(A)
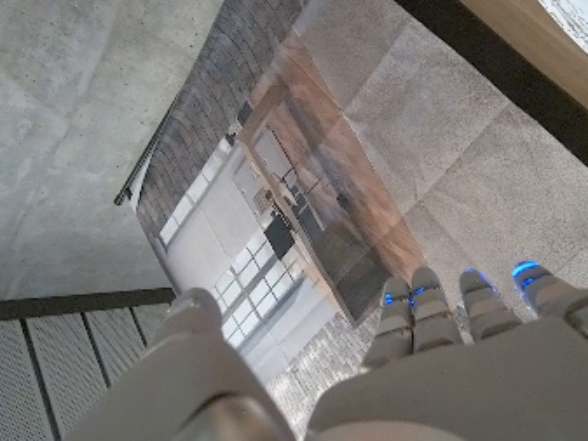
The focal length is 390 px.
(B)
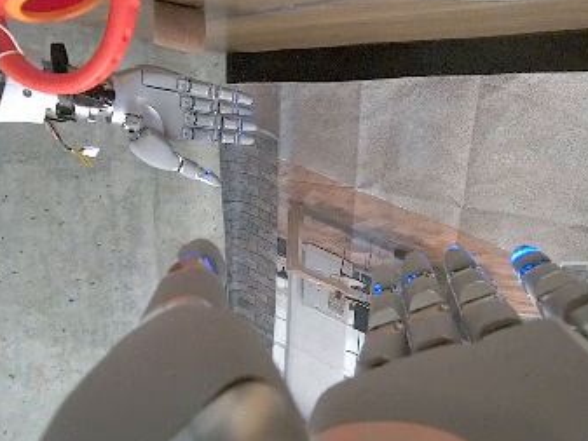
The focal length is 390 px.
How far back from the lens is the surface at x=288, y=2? Roughly 58 cm
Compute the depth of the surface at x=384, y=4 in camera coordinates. Roughly 53 cm
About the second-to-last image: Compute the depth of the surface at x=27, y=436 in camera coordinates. Roughly 121 cm
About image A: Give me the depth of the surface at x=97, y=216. Roughly 142 cm
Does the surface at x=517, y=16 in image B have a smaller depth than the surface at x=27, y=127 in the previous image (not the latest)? Yes
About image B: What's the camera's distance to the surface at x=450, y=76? Roughly 65 cm
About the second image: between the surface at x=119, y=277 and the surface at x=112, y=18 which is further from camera The surface at x=119, y=277
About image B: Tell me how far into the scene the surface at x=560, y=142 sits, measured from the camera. Roughly 53 cm
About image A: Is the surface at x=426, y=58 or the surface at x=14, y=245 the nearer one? The surface at x=426, y=58
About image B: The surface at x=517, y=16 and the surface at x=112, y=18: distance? Roughly 49 cm
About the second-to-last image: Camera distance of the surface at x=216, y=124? Roughly 97 cm
